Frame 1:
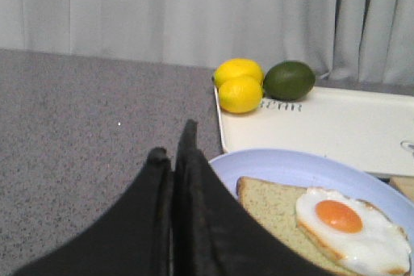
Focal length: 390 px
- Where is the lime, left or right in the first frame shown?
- right
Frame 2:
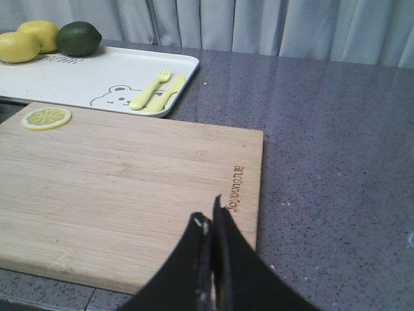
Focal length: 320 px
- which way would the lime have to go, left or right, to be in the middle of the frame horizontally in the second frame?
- right
